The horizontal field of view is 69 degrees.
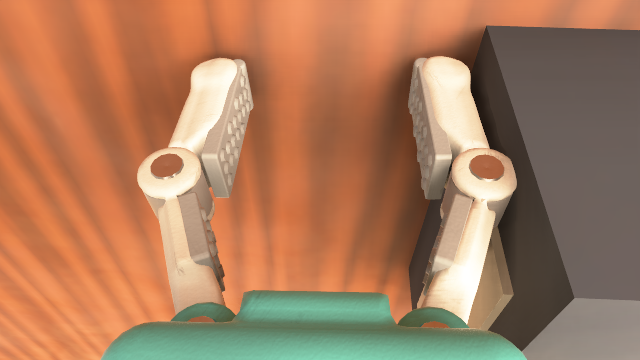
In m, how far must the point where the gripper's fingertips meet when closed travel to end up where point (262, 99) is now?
0.024

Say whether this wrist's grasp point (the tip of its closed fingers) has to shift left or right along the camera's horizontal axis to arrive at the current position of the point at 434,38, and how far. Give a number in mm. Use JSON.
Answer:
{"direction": "right", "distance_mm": 26}

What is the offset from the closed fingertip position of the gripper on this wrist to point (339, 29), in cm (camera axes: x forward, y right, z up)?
(-0.4, 0.3, 1.8)

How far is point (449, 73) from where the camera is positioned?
11.0cm

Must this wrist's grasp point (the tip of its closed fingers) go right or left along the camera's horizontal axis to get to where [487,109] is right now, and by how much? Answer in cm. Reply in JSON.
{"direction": "right", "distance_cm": 3.7}

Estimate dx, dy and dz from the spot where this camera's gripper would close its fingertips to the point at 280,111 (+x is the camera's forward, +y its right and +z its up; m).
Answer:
(0.018, -0.014, 0.001)

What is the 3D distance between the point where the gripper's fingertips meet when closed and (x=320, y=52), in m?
0.014

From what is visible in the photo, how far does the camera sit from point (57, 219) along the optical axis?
0.186 m

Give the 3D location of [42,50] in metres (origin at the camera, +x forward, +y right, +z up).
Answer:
(0.123, -0.073, 0.034)

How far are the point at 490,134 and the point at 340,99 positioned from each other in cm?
4.4

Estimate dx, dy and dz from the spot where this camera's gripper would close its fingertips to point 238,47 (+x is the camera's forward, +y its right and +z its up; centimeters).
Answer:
(0.1, -2.3, 1.5)

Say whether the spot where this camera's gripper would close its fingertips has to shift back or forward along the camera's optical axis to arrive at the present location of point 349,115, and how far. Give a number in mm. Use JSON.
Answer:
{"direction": "forward", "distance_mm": 18}

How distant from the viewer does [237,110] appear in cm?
11.4

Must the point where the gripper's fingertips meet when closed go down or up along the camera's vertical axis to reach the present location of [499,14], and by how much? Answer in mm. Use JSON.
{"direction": "up", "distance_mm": 19}

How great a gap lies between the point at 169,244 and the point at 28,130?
3.61 inches

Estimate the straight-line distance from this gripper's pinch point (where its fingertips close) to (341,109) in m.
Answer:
0.017

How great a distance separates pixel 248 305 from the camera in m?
0.067

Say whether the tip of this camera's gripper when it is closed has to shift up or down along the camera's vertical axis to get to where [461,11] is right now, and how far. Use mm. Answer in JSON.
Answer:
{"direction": "up", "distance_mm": 20}

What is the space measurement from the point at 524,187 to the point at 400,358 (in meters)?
0.046

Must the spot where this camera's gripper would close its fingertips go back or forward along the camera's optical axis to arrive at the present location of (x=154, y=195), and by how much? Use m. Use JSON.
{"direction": "back", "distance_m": 0.026}
